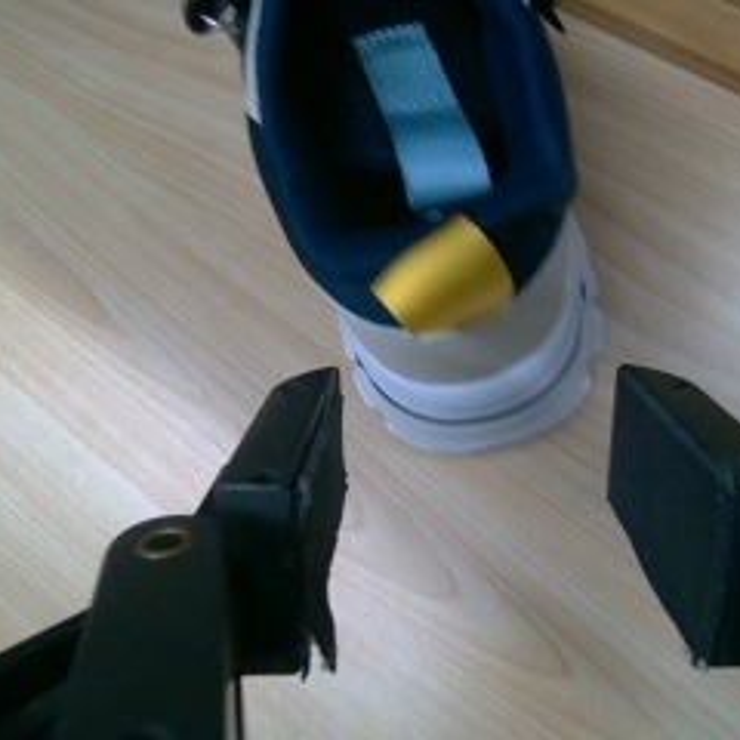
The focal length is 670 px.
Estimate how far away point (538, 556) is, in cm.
20.3
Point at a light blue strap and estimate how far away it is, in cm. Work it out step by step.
Pixel: (436, 146)
Edge pixels: (389, 125), (456, 102)
Size in pixels = √((456 − 389)² + (125 − 102)²) = 71 px
Real size ≈ 1.8 cm
Depth = focal length × real size ÷ size in pixels = 670 × 1.8 ÷ 71 = 17.0 cm
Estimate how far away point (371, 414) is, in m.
0.220
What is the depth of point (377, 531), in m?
0.212
